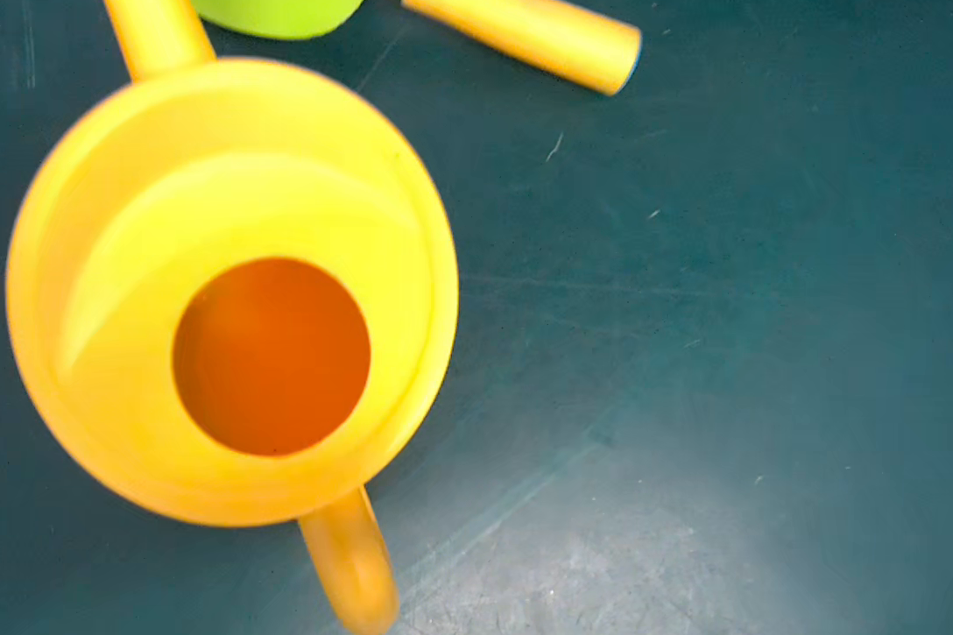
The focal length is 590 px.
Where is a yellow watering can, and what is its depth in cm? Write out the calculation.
Location: (249, 200)
Opposite edges: (17, 218), (456, 309)
Span in the image = √((456 − 17)² + (309 − 218)²) = 448 px
True span ≈ 9.4 cm
Distance = focal length × true span / span in the image = 590 × 9.4 / 448 = 12.4 cm
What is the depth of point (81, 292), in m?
0.124
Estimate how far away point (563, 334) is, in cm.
25.4
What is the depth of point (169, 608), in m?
0.225
